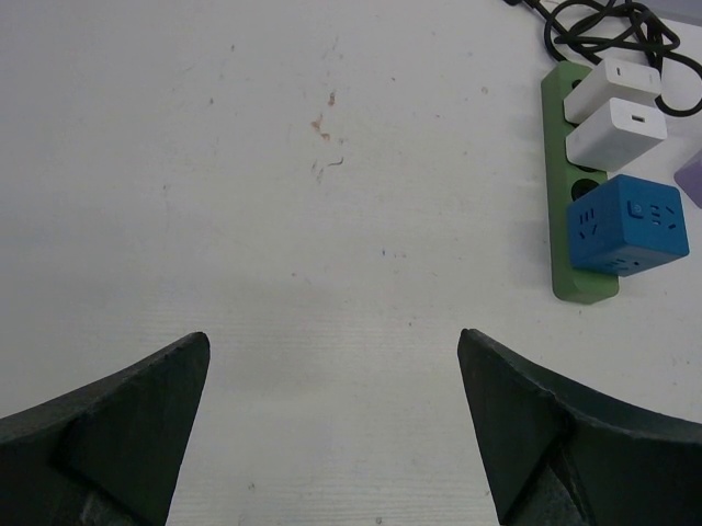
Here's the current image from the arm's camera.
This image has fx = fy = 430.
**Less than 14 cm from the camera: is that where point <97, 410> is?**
yes

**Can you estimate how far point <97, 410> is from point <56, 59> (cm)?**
~39.0 cm

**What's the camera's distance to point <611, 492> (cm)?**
About 6.3 cm.

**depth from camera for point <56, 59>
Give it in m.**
About 0.352 m.

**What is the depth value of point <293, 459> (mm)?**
Depth: 300 mm.

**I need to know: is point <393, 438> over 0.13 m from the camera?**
yes

